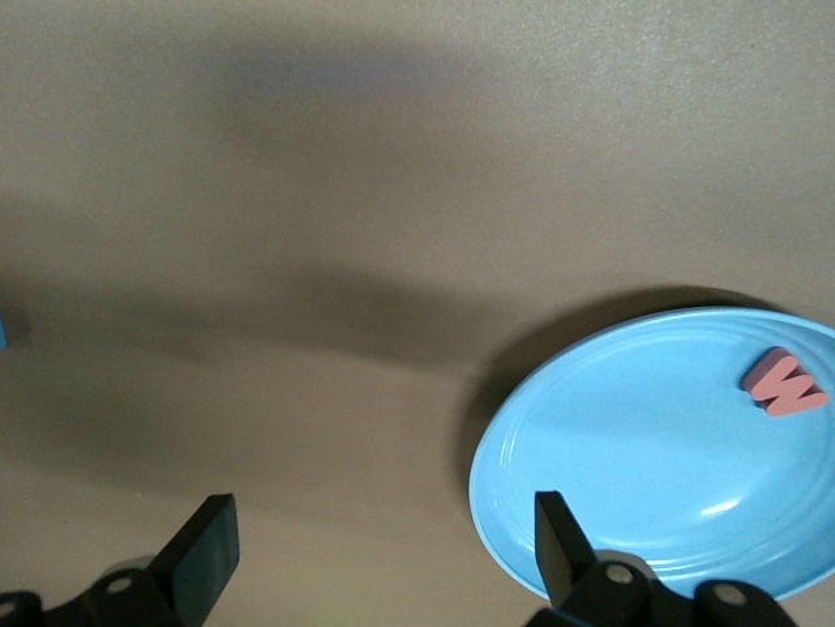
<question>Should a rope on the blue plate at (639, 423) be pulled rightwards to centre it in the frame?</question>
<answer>no</answer>
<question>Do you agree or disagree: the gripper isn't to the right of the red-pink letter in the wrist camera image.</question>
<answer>agree</answer>
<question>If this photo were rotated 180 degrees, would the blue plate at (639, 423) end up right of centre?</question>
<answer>no</answer>
